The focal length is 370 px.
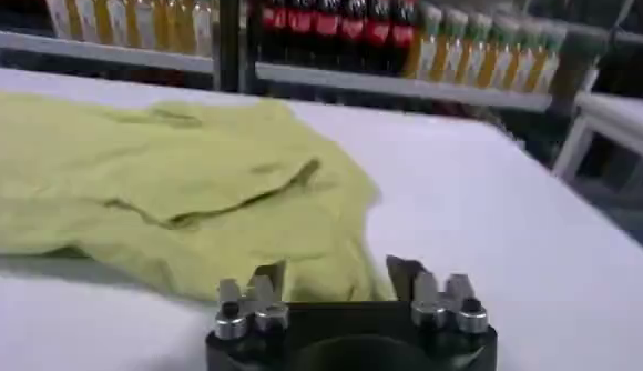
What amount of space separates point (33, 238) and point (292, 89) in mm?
1018

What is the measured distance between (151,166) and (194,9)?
31.00 inches

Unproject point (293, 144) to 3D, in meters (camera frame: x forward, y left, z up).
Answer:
(0.430, 0.033, 0.047)

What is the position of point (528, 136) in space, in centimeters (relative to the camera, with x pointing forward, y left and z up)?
(120.3, -68.9, 16.4)

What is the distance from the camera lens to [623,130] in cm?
82.3

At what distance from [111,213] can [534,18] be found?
1.304 metres

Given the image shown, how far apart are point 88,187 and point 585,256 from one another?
0.431m

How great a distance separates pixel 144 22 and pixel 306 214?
926mm

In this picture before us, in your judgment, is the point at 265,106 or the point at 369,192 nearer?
the point at 369,192

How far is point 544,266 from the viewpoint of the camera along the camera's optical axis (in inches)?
11.52

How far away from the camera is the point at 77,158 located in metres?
0.349

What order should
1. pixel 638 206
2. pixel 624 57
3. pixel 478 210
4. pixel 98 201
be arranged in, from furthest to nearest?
pixel 638 206, pixel 624 57, pixel 478 210, pixel 98 201

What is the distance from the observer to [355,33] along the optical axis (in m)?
1.013

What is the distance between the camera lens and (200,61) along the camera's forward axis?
100.1 cm

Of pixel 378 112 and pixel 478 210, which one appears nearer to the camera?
pixel 478 210

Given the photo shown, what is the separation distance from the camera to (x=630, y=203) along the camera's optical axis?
2023 millimetres

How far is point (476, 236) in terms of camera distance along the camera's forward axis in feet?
1.041

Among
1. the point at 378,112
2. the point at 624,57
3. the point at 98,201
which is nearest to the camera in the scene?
the point at 98,201

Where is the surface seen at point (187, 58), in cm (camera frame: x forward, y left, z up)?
(99.5, 35.8, 33.9)

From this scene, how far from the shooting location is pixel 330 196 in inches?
13.61

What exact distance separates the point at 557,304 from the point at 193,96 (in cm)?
50.2

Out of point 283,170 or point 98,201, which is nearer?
point 98,201

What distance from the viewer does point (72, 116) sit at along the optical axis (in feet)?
1.393
